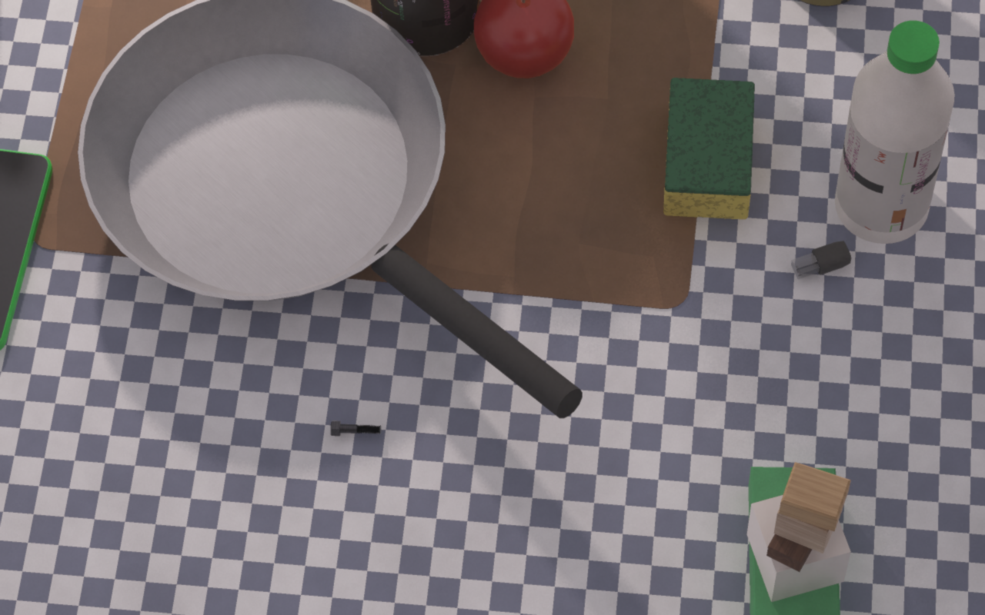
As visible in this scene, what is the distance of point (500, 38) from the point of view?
5.906 feet

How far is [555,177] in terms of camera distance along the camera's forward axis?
1.81 meters

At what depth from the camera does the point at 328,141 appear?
1.82m

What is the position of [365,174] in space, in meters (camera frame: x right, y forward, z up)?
(-0.084, 1.809, 0.089)

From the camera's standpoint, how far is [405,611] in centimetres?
166.7

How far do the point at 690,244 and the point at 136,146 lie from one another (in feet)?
1.24

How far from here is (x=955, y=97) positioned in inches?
72.08

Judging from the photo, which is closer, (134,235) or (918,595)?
(918,595)

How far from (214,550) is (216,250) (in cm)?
21.1

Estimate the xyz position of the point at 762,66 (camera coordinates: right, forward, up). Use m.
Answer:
(0.183, 1.846, 0.164)

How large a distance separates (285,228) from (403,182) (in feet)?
0.28

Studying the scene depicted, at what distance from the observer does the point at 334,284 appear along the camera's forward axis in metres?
1.72

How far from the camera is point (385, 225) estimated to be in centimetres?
179.0

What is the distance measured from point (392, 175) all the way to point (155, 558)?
307 millimetres

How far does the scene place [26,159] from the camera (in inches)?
71.51

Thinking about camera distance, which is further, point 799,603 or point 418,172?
point 418,172
